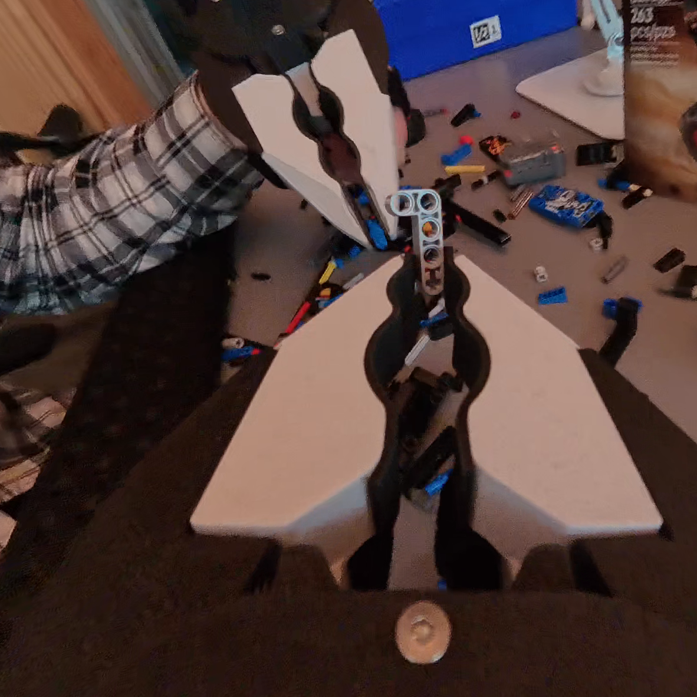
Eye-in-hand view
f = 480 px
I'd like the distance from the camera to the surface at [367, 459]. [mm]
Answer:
Roughly 75 millimeters.
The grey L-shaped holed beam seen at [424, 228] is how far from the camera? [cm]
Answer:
It's 13.3 centimeters away.
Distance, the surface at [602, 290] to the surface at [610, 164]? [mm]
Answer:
Approximately 147 millimeters.
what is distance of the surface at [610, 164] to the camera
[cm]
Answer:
33.1 centimeters or so.
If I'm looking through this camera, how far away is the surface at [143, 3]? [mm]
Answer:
It's roughly 5015 millimeters from the lens.
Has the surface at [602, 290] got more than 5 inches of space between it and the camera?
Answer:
Yes.
